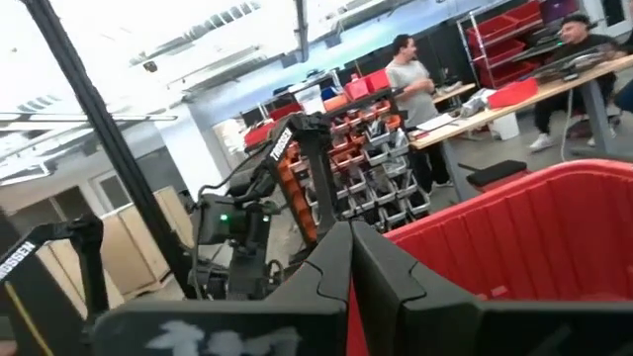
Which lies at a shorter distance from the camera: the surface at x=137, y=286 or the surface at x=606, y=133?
the surface at x=606, y=133

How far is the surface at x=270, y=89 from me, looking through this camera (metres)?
~4.79 metres

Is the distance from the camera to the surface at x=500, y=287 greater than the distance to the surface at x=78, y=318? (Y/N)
N

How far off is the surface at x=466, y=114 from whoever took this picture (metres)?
~2.53 metres

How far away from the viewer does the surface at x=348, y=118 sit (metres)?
~2.34 metres

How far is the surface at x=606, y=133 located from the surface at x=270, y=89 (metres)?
~3.89 metres

